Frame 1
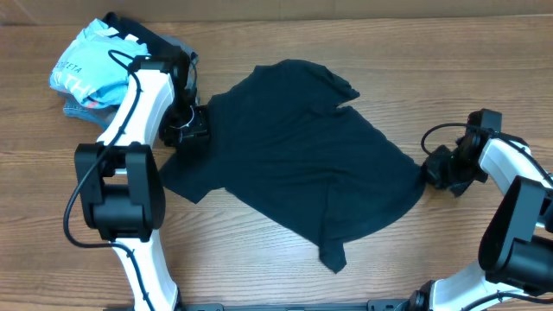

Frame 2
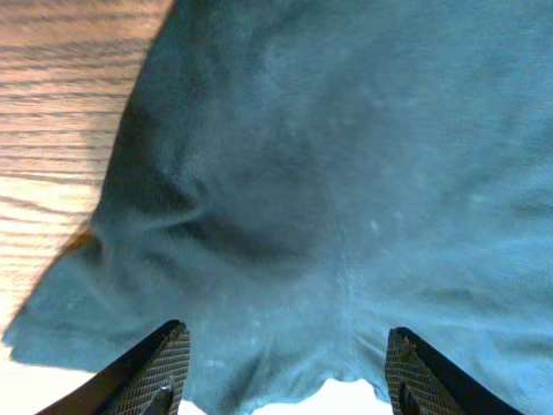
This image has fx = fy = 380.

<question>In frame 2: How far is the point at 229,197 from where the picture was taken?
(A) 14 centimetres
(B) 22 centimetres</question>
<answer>A</answer>
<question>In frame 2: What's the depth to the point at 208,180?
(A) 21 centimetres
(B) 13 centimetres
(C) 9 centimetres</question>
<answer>B</answer>
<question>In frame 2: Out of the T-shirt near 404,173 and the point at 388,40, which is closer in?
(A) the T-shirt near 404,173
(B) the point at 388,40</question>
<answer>B</answer>
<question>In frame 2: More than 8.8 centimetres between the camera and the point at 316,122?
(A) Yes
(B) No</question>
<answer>A</answer>
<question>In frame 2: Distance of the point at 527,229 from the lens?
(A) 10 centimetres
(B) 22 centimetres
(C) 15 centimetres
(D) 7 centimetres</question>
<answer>C</answer>
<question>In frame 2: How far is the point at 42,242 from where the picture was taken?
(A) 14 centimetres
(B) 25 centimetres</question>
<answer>A</answer>
